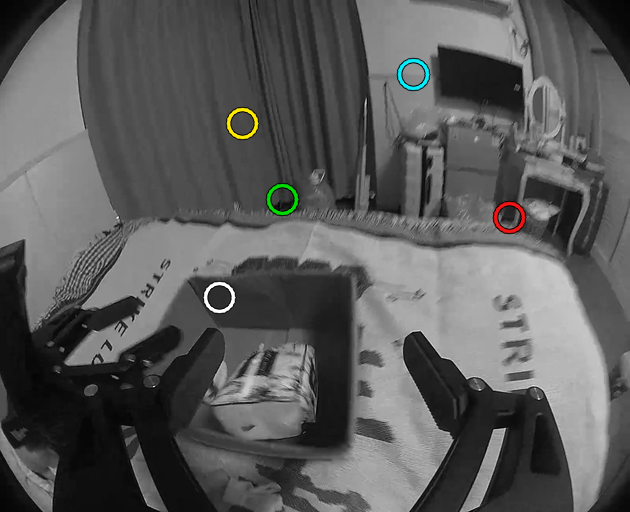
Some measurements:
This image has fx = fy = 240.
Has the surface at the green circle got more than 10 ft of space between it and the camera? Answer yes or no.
no
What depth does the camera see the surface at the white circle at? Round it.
1 ft
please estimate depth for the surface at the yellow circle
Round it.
5 ft
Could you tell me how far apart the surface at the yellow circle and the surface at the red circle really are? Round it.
7 ft
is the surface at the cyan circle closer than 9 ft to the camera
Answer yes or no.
yes
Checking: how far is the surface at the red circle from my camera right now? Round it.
5 ft
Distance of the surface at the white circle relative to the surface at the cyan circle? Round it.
6 ft
